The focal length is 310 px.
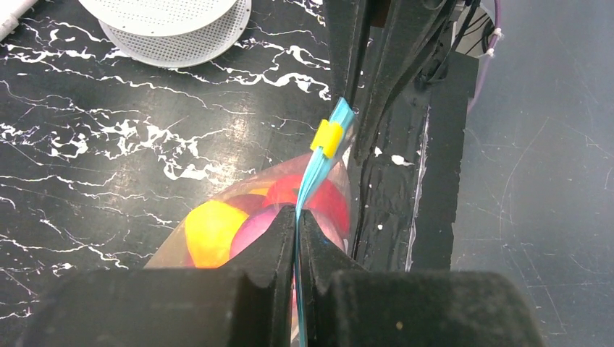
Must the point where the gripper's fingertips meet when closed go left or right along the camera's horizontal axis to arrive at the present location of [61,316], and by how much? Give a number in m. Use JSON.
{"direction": "left", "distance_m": 0.021}

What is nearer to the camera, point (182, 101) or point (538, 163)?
point (182, 101)

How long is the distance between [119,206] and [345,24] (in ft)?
1.104

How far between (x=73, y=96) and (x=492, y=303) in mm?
465

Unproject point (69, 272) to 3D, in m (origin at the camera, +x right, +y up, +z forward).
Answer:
(-0.253, -0.105, 0.336)

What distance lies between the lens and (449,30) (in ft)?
1.462

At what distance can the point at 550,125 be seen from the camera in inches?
17.39

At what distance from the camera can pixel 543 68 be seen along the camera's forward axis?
0.460 meters

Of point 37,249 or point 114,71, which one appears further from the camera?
point 114,71

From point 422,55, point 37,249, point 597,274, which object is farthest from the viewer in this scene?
point 597,274

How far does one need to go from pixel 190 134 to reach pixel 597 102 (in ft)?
1.916

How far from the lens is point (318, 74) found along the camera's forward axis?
0.417 metres

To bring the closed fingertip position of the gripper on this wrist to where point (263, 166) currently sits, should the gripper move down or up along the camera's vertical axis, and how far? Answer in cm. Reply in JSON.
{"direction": "up", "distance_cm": 3.0}

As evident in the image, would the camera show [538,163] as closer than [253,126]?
No

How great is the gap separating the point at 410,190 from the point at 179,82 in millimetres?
324

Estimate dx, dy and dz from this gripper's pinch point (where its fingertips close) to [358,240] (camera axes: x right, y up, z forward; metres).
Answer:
(0.072, -0.060, 0.233)

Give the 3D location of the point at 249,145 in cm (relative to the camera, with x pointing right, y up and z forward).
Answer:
(-6.4, 3.8, 38.7)

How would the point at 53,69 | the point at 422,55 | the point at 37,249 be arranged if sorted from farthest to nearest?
the point at 53,69 > the point at 37,249 > the point at 422,55

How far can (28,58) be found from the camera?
37.7cm

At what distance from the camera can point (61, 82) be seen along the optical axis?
376mm

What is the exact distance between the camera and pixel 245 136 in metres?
0.389

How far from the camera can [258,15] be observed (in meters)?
0.424

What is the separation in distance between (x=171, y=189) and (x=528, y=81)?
51.7 cm

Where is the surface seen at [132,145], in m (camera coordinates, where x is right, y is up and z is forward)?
(-0.202, 0.037, 0.371)

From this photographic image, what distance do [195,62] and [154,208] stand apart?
7.42 inches

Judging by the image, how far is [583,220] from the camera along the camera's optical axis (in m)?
0.419

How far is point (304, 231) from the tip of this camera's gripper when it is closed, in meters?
0.042
